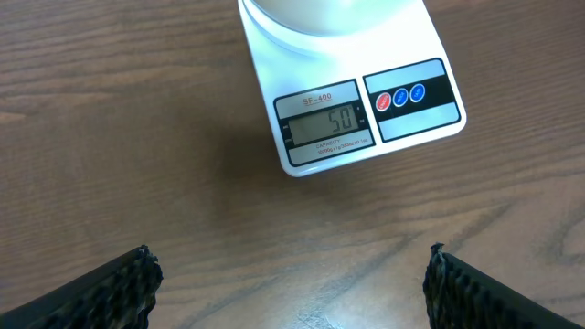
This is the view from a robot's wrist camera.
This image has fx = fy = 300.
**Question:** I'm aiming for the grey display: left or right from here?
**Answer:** right

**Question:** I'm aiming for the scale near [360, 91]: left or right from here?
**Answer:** right

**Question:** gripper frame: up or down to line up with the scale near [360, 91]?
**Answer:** up

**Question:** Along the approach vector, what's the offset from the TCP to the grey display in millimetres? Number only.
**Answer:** 148

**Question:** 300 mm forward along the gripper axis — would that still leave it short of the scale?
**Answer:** no

